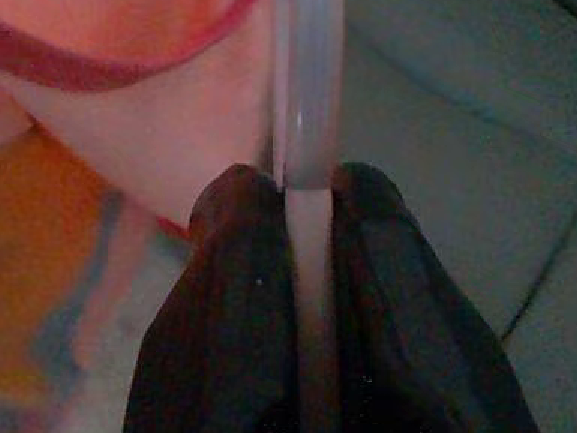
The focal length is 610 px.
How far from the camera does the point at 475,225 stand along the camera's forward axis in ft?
1.422

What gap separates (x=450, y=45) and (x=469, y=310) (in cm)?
52.5

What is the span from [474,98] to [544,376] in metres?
0.238

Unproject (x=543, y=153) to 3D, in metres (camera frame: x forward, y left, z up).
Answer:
(0.511, -0.211, 0.053)

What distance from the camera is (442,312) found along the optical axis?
66 millimetres

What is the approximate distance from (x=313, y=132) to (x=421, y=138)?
1.324ft

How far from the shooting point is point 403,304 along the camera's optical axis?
0.215 feet

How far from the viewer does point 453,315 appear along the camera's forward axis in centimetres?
6.6

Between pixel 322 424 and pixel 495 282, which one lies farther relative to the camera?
pixel 495 282

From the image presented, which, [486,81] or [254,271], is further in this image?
[486,81]

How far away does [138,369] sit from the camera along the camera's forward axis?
6.7cm

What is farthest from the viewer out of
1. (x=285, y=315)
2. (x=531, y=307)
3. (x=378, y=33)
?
(x=378, y=33)

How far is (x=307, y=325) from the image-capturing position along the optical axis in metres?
0.073

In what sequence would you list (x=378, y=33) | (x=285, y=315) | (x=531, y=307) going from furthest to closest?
(x=378, y=33), (x=531, y=307), (x=285, y=315)

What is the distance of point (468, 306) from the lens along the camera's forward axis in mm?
69

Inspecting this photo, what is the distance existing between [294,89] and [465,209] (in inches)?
14.98

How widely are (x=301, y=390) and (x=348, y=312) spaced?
10mm

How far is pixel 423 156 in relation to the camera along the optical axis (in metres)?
0.457

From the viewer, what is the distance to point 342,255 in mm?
75

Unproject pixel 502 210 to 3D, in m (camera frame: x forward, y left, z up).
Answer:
(0.449, -0.155, 0.005)

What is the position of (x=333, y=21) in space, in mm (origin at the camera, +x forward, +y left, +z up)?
(78, -6, 26)

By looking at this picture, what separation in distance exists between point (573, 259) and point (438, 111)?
15.2cm

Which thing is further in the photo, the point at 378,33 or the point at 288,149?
the point at 378,33
